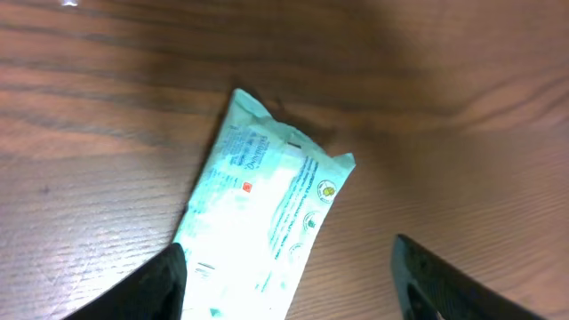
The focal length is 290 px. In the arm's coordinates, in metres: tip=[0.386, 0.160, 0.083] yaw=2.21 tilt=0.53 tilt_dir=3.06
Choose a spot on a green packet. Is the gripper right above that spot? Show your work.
Green packet: pixel (271, 181)
Where the gripper would land: (238, 218)
Gap right in the image ≈ 0.017 m
Gap up in the image ≈ 0.020 m
Image right, in the arm's axes = (cos(yaw), sin(yaw)) = (cos(2.21), sin(2.21)) = (-0.597, 0.803)
Image up, in the arm's axes = (-sin(yaw), cos(yaw)) = (-0.803, -0.597)
Move = gap right × image right + gap up × image up = 0.017 × (-0.597, 0.803) + 0.020 × (-0.803, -0.597) = (-0.026, 0.002) m
New position = tip + move = (0.386, 0.160) + (-0.026, 0.002) = (0.360, 0.162) m
Distance to move = √((-0.026)² + 0.002²) = 0.026 m
Lined up (within 0.02 m)? 0.026 ≥ 0.02, so no
